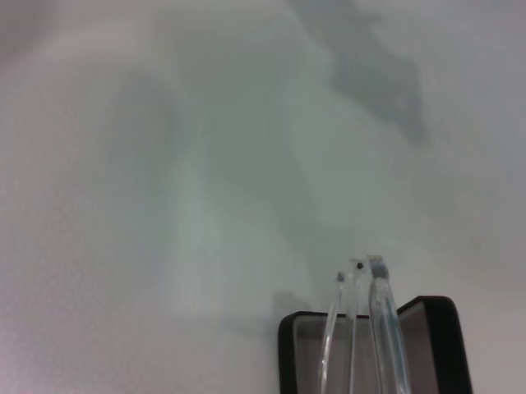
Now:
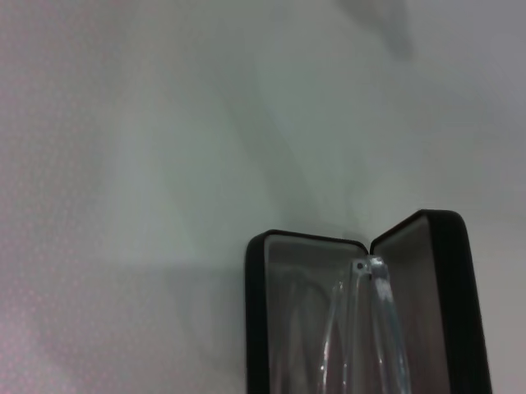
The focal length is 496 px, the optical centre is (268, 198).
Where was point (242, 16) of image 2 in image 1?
[270, 127]
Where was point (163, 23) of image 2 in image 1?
[207, 142]
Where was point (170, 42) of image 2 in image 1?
[213, 157]
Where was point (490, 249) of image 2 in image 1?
[503, 312]
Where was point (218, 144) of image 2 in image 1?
[253, 237]
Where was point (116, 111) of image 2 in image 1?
[173, 218]
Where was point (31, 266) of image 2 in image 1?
[113, 349]
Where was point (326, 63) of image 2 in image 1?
[343, 157]
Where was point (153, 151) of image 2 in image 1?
[202, 248]
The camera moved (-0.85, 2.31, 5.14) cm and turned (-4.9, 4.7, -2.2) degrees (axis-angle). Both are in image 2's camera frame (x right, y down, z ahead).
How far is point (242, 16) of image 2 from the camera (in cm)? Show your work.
Same point in image 1: (270, 127)
Lens distortion: small
Corrected for the turn = (270, 127) rotated by (4.9, -4.7, 2.2) degrees = (233, 82)
Parallax in y = 82 - 16 = 66 px
Pixels from centre = 82 - 198 = -116 px
Depth = (focal length * move down - pixels from centre * move ahead) / parallax = (496 * 2.31 - (-116) * 5.14) / 66 = (1145.76 - (-596.24)) / 66 = 1742 / 66 = 26.4 cm
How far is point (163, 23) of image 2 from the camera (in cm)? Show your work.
Same point in image 1: (207, 142)
Lens distortion: small
Corrected for the turn = (207, 142) rotated by (4.9, -4.7, 2.2) degrees = (167, 94)
Parallax in y = 94 - 23 = 71 px
Pixels from centre = 94 - 198 = -104 px
Depth = (focal length * move down - pixels from centre * move ahead) / parallax = (496 * 2.31 - (-104) * 5.14) / 71 = (1145.76 - (-534.56)) / 71 = 1680.32 / 71 = 23.7 cm
